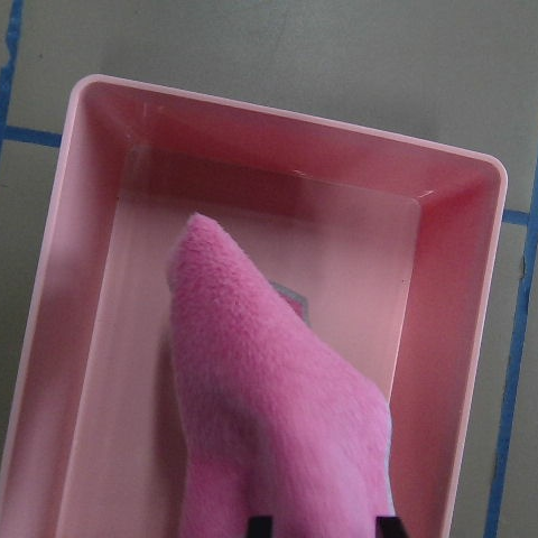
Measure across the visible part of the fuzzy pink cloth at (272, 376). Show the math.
Physical size ≈ 8.4 cm
Endpoints: (173, 380), (362, 373)
Size in pixels = √((362 − 173)² + (380 − 373)²) = 189 px
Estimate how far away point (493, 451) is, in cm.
40.0
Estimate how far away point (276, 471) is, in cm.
18.4
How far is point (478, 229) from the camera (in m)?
0.312
